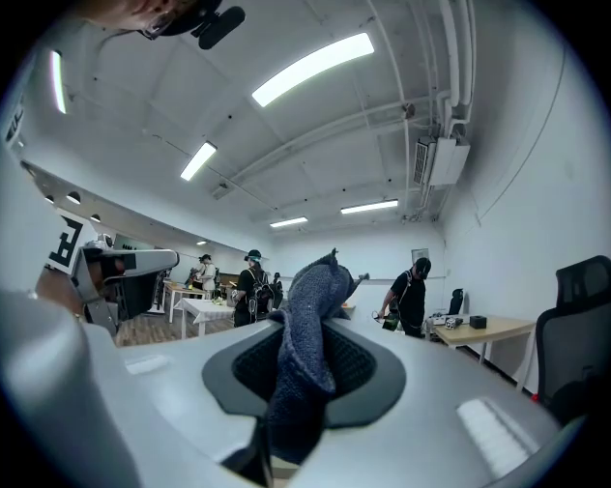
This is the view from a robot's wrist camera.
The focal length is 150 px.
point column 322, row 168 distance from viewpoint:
2.86 m.
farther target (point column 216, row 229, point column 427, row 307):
Point column 216, row 229.
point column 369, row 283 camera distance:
4.01 m.
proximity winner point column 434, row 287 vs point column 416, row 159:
Point column 416, row 159.
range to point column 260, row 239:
5.46 m.
